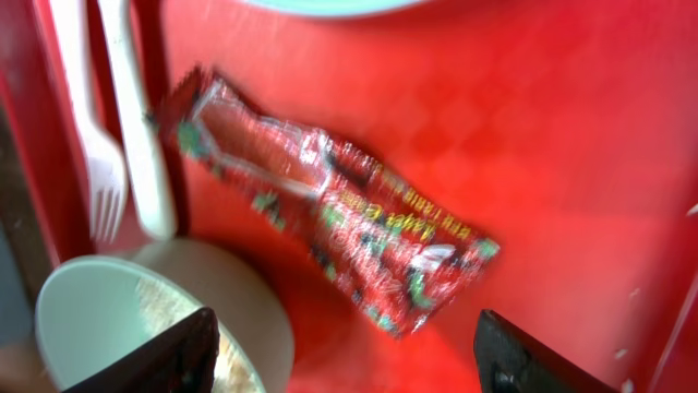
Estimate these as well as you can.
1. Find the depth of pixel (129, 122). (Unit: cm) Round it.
16
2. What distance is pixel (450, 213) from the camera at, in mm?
135
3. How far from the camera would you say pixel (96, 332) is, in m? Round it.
0.18
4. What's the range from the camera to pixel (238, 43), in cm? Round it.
14
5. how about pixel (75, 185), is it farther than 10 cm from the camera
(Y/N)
Y
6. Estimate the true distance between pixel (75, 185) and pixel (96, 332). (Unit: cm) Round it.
8
